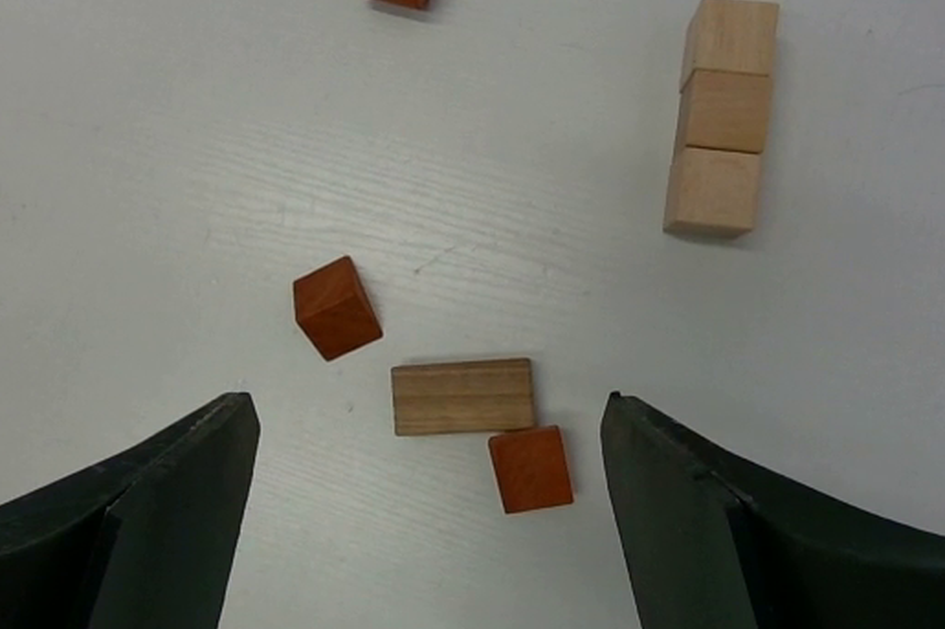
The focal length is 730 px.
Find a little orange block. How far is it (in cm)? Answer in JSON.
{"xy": [531, 468], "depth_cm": 29.7}
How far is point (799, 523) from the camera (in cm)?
7.8
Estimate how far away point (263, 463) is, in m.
0.330
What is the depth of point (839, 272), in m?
0.297
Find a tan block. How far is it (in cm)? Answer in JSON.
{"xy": [714, 184], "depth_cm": 27.7}
